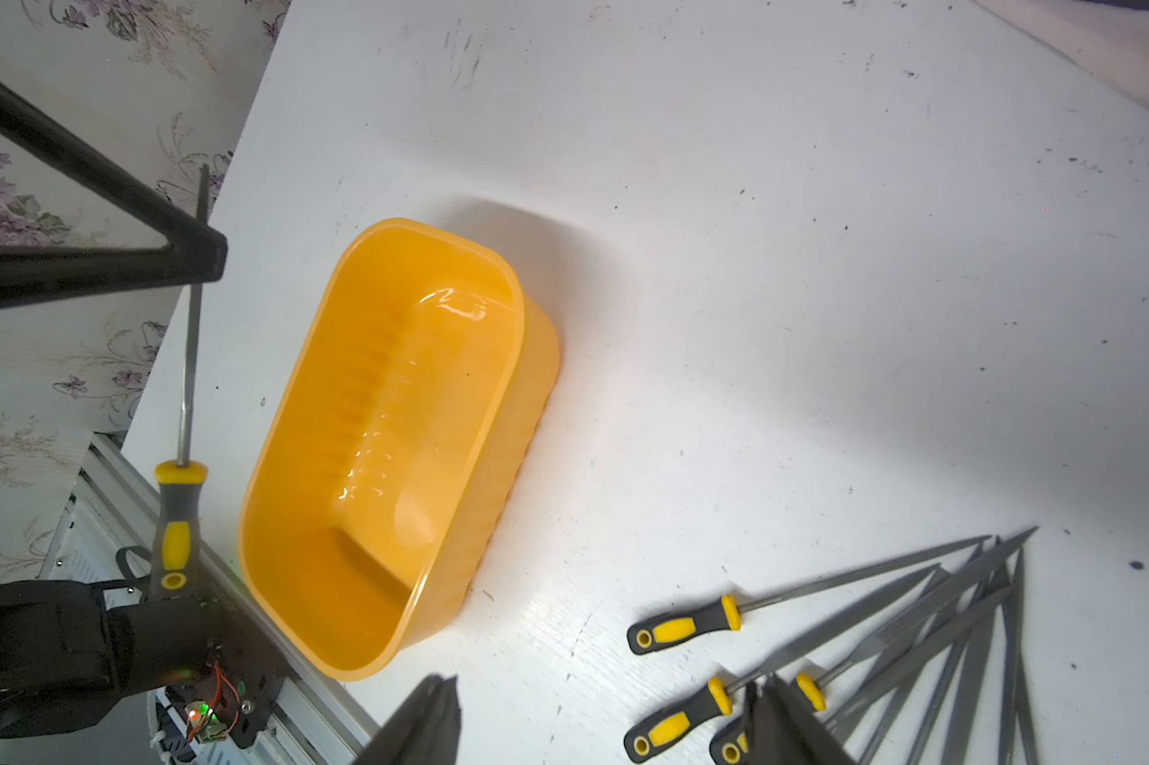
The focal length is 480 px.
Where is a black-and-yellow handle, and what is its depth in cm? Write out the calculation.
Position in the image: (668, 629)
Opposite edges: (627, 640), (738, 611)
Apparent span = √((738 − 627)² + (640 − 611)²) = 115 px
Physical span ≈ 6.0 cm
Depth = focal length × physical span ÷ apparent span = 480 × 6.0 ÷ 115 = 25.0 cm
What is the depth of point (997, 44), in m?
0.242
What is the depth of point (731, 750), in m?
0.239
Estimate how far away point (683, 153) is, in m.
0.304
